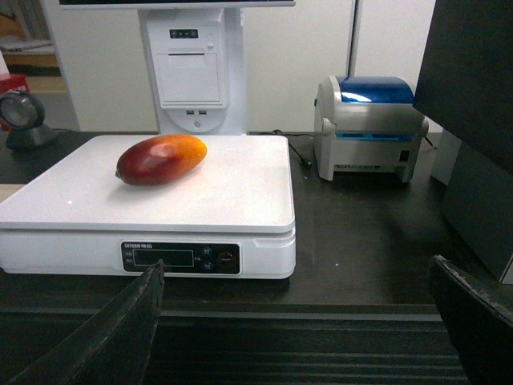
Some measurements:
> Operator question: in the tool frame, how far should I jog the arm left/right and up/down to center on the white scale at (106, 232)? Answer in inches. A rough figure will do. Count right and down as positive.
(-7, 5)
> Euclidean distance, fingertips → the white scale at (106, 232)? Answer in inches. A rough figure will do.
12
